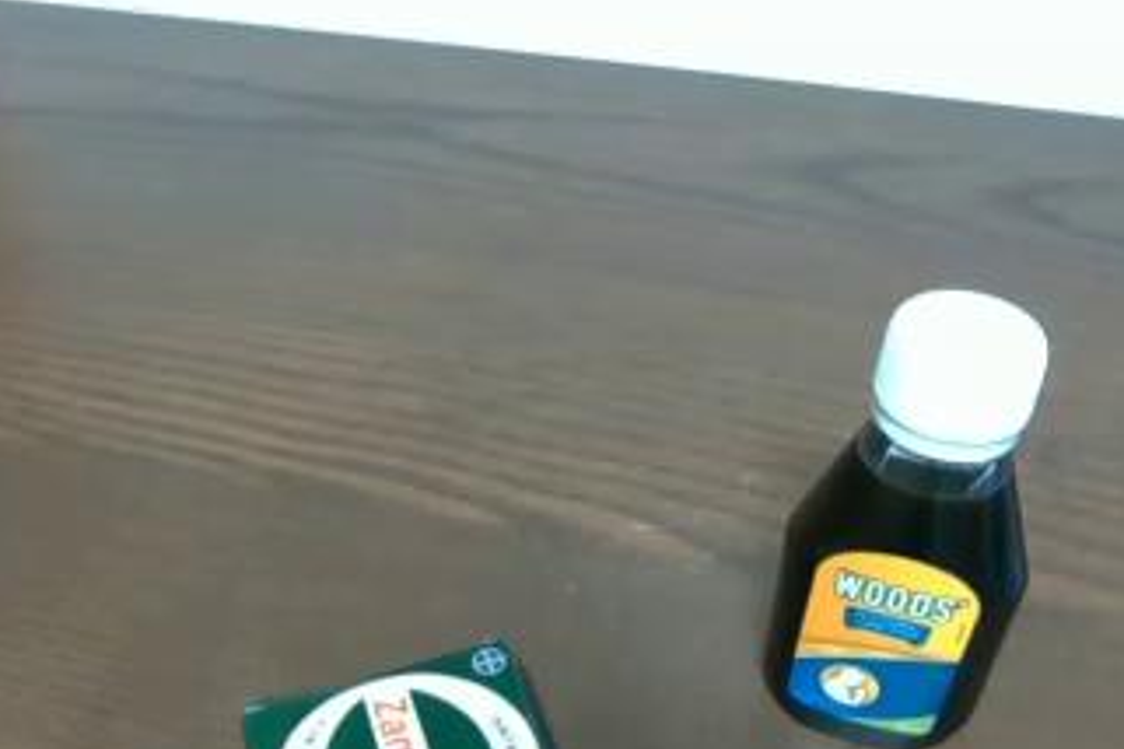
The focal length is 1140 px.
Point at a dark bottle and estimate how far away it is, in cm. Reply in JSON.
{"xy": [905, 537], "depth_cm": 23.6}
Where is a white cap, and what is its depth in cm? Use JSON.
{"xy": [968, 344], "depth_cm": 21.5}
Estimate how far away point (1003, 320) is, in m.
0.218
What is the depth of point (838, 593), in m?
0.251
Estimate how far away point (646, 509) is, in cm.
34.3
